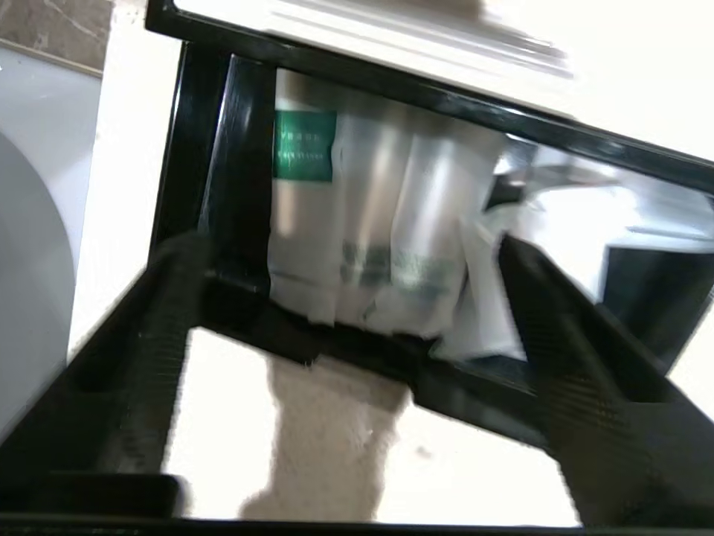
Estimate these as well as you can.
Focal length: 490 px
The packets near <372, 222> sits 20.2 cm from the camera.
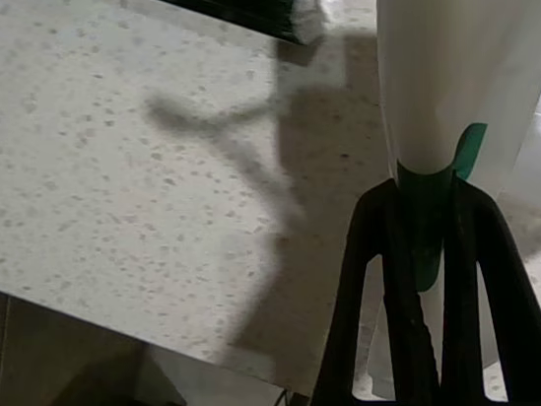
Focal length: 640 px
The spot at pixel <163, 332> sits 32.6 cm from the camera.
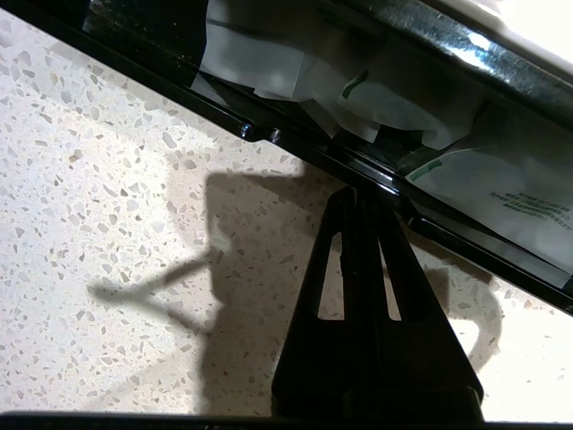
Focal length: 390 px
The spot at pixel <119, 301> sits 18.2 cm from the camera.
